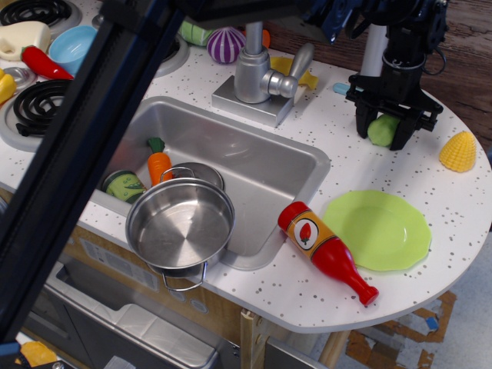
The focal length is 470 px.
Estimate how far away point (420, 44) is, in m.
0.43
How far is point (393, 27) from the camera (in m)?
0.43
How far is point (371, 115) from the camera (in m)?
0.53
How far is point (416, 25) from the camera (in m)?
0.43
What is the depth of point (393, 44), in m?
0.44
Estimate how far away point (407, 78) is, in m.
0.46
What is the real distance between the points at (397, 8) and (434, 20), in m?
0.08
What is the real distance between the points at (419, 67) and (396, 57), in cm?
2.4
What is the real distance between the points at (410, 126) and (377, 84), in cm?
5.7
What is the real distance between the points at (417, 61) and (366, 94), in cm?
7.0
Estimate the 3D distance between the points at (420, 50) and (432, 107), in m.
0.06
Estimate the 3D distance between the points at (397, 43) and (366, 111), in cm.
8.7
